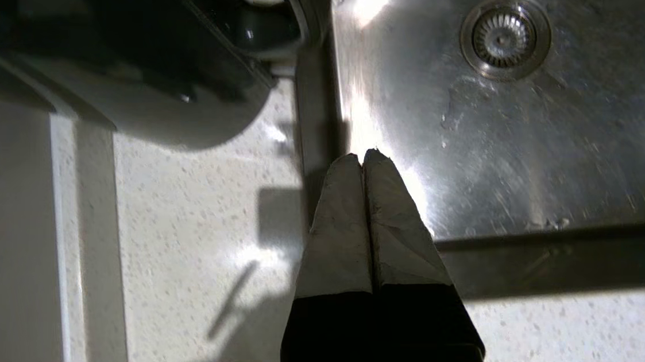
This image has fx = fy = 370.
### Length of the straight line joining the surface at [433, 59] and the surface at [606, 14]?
approx. 230 mm

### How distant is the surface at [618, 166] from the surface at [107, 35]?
approx. 574 mm

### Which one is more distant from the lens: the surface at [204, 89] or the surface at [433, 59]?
the surface at [433, 59]

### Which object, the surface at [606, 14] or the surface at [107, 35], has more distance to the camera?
the surface at [606, 14]

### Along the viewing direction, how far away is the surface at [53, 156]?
approx. 288 mm

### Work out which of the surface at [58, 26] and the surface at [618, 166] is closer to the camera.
the surface at [58, 26]

